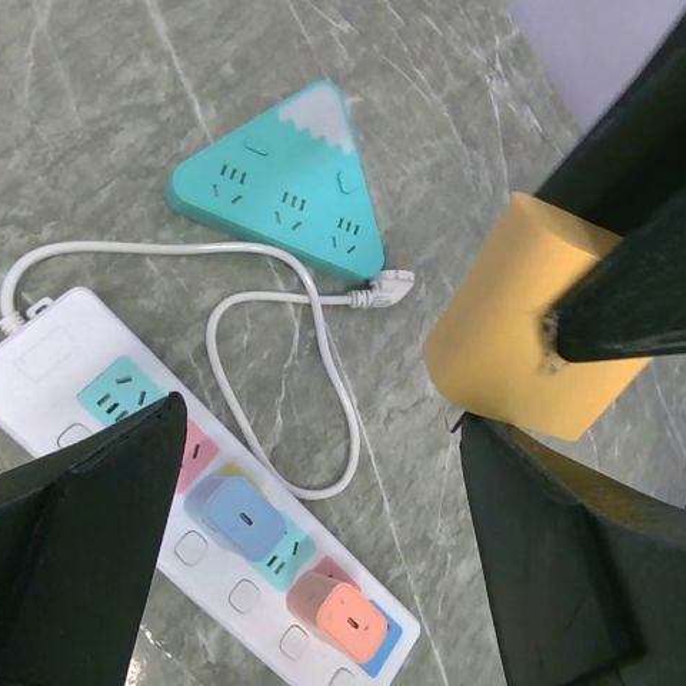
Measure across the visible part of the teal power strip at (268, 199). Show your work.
True size ≈ 11.8 cm
Edge pixels: (194, 219), (364, 175)
Size in pixels = √((364 − 194)² + (219 − 175)²) = 176 px
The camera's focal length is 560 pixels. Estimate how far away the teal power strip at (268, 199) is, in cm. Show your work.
Distance = focal length × true size / size in pixels = 560 × 11.8 / 176 = 37.5 cm
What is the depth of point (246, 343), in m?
0.369
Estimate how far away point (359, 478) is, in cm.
39.3
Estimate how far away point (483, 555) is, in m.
0.127
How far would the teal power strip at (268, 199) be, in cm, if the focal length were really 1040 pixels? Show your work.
Distance = focal length × true size / size in pixels = 1040 × 11.8 / 176 = 69.7 cm
